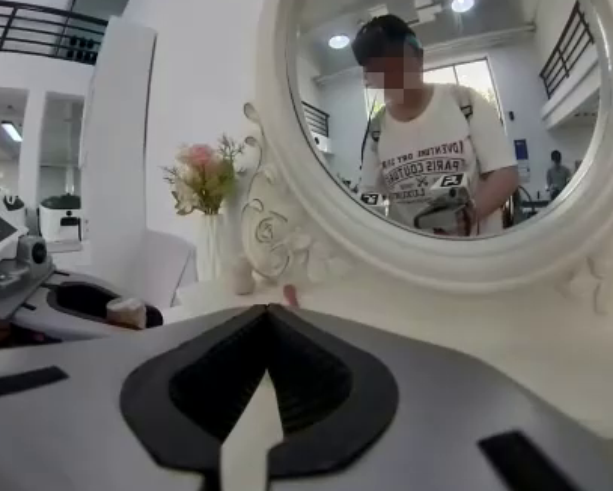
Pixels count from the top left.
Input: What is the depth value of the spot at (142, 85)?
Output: 69.3 cm
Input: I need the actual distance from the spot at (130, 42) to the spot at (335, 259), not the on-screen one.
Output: 127.4 cm
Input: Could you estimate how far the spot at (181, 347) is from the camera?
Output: 6.6 cm
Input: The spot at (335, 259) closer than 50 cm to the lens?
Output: yes
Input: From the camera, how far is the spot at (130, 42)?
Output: 57.9 cm
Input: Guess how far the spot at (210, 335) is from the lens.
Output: 8.1 cm
